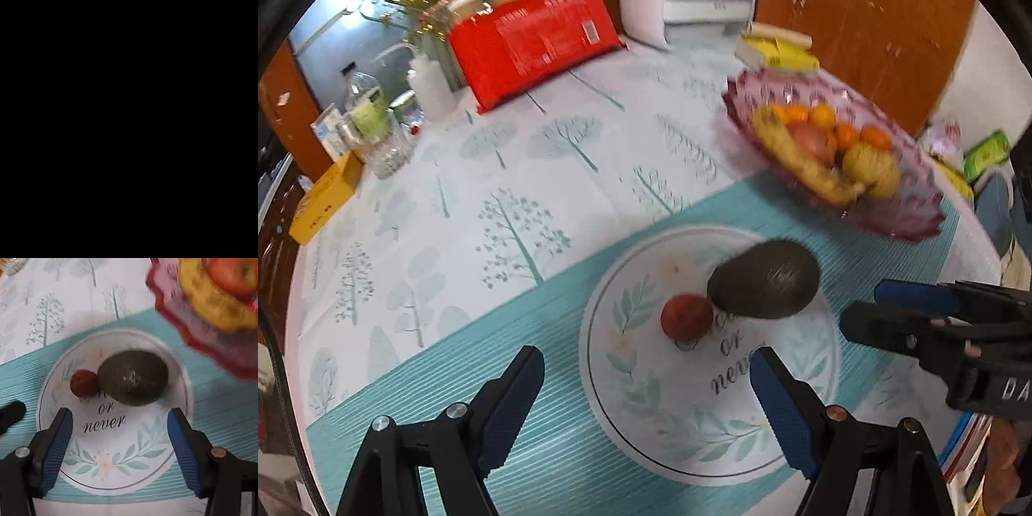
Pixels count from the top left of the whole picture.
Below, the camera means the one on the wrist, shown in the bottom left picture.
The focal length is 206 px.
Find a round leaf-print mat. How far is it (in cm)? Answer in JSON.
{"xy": [115, 470], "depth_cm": 19.4}
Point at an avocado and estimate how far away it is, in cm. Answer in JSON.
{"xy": [134, 377], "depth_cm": 18.0}
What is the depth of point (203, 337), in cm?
15.7
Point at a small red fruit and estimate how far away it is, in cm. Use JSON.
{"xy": [84, 382], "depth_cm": 22.5}
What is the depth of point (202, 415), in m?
0.187
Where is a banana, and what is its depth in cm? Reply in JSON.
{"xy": [213, 302], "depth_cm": 17.2}
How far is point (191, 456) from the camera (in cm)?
7.8
